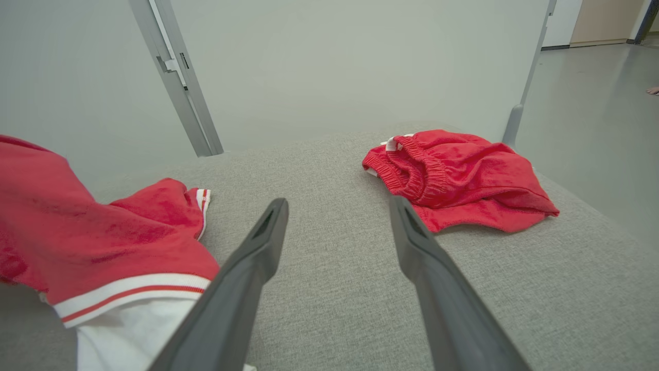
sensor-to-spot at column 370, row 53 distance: 660 millimetres.
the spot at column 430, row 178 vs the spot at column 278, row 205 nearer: The spot at column 278, row 205.
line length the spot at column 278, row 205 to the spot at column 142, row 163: 779 millimetres.
